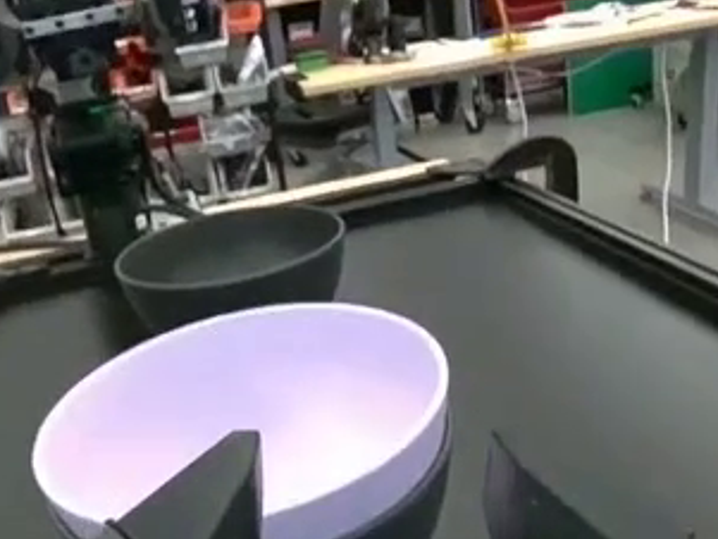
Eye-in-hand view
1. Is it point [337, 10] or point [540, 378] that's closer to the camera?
point [540, 378]
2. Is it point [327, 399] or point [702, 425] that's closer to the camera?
point [327, 399]
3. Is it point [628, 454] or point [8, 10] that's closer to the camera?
point [628, 454]
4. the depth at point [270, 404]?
332 millimeters
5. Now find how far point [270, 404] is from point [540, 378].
174 millimeters
